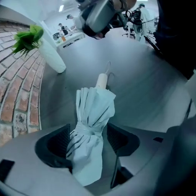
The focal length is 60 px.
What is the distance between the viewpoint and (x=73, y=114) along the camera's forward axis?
17.8 centimetres

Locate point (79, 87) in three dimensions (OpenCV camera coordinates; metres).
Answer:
(-0.073, -0.040, 0.214)

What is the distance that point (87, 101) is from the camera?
10.4 centimetres

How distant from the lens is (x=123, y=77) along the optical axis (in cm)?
20.0

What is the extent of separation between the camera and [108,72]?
22.0cm

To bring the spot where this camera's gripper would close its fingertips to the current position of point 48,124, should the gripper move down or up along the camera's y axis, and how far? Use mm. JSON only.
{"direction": "down", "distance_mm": 59}

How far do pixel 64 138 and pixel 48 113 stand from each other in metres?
0.211

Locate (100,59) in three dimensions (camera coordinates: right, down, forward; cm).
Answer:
(1.8, -19.5, 26.2)

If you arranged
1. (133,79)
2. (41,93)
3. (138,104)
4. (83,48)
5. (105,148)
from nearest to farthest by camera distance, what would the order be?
(105,148) < (138,104) < (133,79) < (41,93) < (83,48)

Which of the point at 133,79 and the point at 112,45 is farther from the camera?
the point at 112,45

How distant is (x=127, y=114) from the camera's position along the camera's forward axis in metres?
0.154

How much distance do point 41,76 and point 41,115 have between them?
14.12 inches

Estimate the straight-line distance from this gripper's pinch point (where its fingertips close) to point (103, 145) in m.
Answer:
0.081

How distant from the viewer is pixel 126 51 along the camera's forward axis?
26.4 cm

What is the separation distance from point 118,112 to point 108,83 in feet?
0.334

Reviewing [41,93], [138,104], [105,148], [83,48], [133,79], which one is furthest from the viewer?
[83,48]

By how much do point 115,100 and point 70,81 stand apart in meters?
0.203

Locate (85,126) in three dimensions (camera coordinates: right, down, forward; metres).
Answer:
(-0.022, 0.053, 0.097)

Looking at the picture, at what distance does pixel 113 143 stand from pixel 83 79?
22.9 cm

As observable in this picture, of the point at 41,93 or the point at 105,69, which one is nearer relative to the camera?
the point at 105,69

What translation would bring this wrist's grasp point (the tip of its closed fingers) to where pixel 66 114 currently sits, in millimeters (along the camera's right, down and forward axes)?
(-104, 9, 70)

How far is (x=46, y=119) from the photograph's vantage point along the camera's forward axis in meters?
0.184

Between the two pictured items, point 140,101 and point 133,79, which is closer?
point 140,101

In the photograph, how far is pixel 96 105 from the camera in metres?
0.104

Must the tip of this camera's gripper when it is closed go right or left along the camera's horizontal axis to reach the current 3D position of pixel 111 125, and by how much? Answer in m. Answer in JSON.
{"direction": "right", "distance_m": 0.026}

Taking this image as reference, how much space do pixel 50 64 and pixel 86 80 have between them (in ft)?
0.700

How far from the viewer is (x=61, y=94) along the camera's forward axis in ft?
0.716
